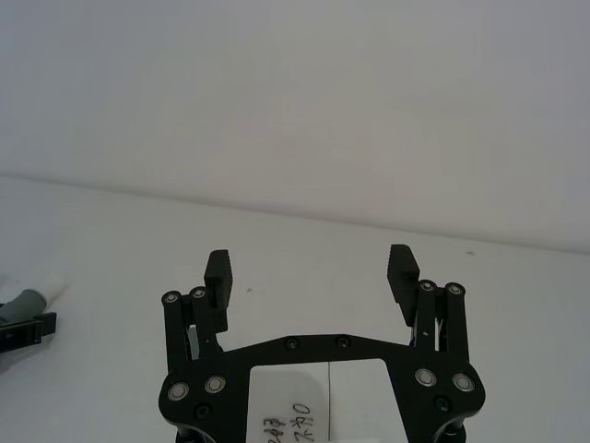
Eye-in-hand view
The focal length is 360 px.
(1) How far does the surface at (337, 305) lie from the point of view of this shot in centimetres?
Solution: 36.7
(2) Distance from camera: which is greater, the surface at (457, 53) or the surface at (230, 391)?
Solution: surface at (457, 53)
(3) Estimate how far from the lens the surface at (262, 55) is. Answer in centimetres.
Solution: 40.6
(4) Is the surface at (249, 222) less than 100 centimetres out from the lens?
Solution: yes
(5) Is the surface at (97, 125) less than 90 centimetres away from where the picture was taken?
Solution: yes
